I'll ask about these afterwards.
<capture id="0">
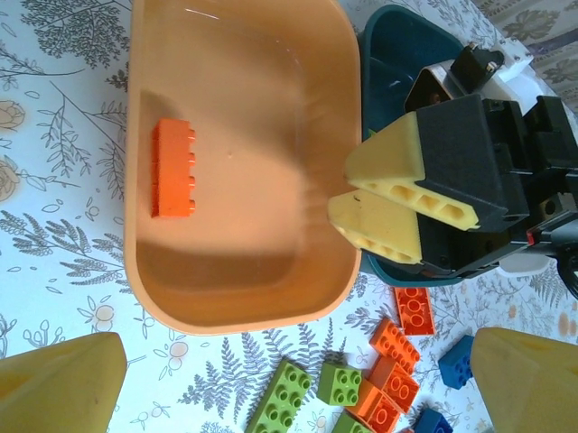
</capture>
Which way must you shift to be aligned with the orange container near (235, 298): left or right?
Left.
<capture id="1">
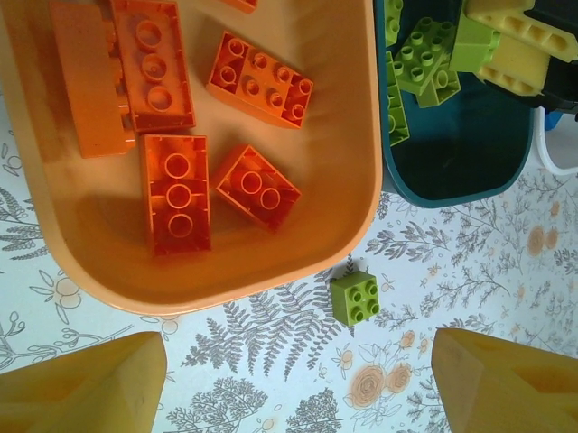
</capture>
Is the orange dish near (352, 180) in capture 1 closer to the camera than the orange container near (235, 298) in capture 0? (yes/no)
Yes.
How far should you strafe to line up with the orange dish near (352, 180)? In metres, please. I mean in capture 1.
Right: 0.034 m.
